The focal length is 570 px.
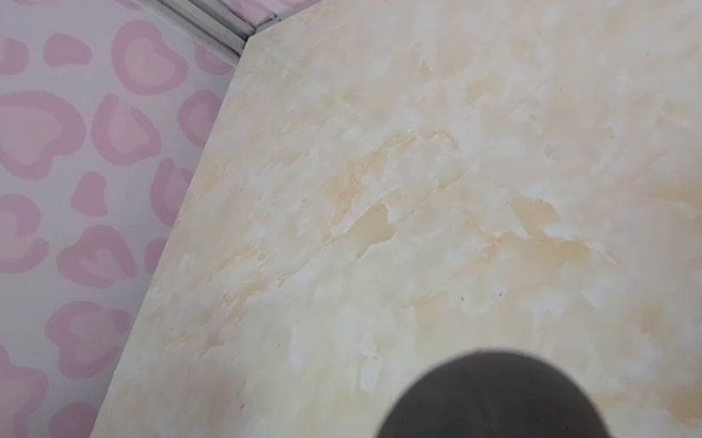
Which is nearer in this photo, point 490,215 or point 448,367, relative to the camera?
point 448,367

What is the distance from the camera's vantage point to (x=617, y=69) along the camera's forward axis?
0.811ft

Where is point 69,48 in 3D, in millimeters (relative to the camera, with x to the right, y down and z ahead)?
(-248, -151, 587)

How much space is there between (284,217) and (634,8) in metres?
0.265

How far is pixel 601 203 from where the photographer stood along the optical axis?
9.05 inches

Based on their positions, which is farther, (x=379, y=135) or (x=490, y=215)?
(x=379, y=135)

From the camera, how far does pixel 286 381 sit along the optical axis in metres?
0.349

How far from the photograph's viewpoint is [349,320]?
1.070 feet

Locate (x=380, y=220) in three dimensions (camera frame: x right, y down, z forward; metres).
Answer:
(0.020, 0.000, 0.339)

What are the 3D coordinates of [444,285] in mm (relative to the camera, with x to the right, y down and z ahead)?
(48, 31, 283)

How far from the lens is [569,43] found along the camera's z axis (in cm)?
27.7

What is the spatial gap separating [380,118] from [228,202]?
0.168 metres

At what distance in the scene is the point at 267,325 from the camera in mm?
384

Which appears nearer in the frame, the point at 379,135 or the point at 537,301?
the point at 537,301

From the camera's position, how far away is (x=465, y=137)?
0.310m

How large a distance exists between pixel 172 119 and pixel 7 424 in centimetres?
27.7

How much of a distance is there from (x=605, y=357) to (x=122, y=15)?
0.567m

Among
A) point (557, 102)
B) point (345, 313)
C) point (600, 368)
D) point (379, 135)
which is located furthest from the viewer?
point (379, 135)

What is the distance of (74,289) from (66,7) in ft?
0.790

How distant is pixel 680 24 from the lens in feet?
0.751

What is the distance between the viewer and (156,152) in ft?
2.064

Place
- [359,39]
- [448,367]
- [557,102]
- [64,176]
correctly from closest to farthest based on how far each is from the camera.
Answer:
1. [448,367]
2. [557,102]
3. [359,39]
4. [64,176]

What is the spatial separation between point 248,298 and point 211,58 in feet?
1.130
